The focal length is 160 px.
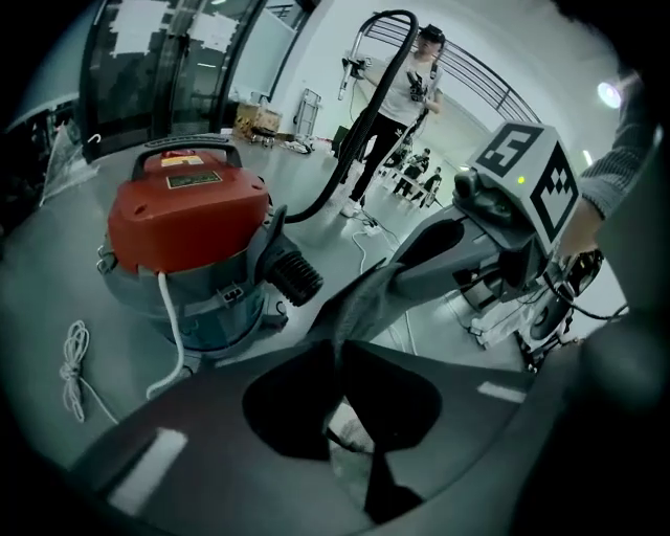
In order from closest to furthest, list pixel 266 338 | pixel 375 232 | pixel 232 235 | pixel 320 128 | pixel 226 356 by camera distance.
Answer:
pixel 232 235 → pixel 226 356 → pixel 266 338 → pixel 375 232 → pixel 320 128

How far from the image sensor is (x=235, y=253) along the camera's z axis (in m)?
0.162

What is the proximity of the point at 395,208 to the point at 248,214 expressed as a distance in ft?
8.279

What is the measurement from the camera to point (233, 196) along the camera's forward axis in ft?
0.441

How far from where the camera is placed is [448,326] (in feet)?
3.070

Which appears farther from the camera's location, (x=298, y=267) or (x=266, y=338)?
(x=266, y=338)

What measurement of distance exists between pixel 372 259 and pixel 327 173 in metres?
1.583

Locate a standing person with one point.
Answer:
(392, 105)

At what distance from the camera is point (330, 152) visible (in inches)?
133.48

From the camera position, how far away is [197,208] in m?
0.106

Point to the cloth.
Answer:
(360, 305)

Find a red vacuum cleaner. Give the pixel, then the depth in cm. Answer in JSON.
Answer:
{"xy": [190, 226], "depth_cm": 10.6}

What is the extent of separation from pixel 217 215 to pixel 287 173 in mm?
1603

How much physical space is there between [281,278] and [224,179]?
5.33 inches

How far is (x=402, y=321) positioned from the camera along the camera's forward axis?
767 millimetres

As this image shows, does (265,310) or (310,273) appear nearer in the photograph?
(310,273)

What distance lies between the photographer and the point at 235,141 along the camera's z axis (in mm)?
1548

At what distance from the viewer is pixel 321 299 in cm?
64.1

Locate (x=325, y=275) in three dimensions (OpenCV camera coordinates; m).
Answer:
(-0.046, 0.045, 0.743)

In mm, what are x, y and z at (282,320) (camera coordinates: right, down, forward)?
(-168, 174, 475)
